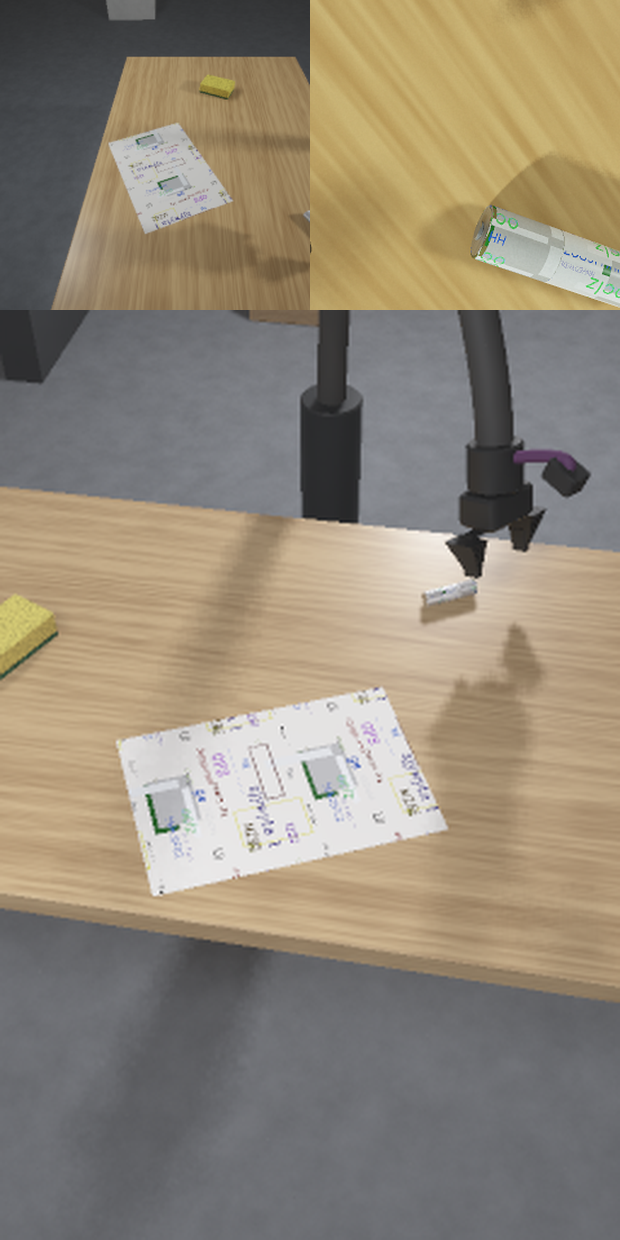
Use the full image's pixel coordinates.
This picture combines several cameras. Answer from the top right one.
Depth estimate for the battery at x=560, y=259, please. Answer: The battery at x=560, y=259 sits about 7.3 in away.
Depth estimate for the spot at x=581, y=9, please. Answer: The spot at x=581, y=9 sits about 7.0 in away.
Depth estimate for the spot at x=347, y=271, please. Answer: The spot at x=347, y=271 sits about 7.9 in away.
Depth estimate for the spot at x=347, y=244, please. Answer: The spot at x=347, y=244 sits about 7.7 in away.
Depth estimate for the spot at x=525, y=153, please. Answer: The spot at x=525, y=153 sits about 7.5 in away.
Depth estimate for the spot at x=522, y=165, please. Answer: The spot at x=522, y=165 sits about 7.6 in away.
